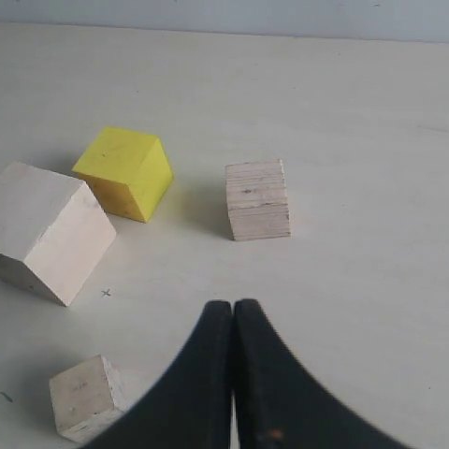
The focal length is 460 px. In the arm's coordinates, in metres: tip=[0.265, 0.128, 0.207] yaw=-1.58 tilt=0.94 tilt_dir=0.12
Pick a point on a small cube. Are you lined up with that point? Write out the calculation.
Small cube: at (256, 191)
Going straight down, the gripper lands at: (278, 442)
Offset right in the picture ≈ -0.006 m
Offset up in the picture ≈ 0.182 m
Picture right, in the arm's axes = (cos(yaw), sin(yaw)) = (cos(-1.58), sin(-1.58)) = (-0.009, -1.000)
Picture up, in the arm's axes = (-sin(yaw), cos(yaw)) = (1.000, -0.009)
Move = offset right × picture right + offset up × picture up = -0.006 × (-0.009, -1.000) + 0.182 × (1.000, -0.009) = (0.182, 0.004) m
Goal = tip + move = (0.265, 0.128) + (0.182, 0.004) = (0.447, 0.132) m
Length of the move = √(0.182² + 0.004²) = 0.182 m
Lined up (within 0.02 m)? 0.182 ≥ 0.02, so no
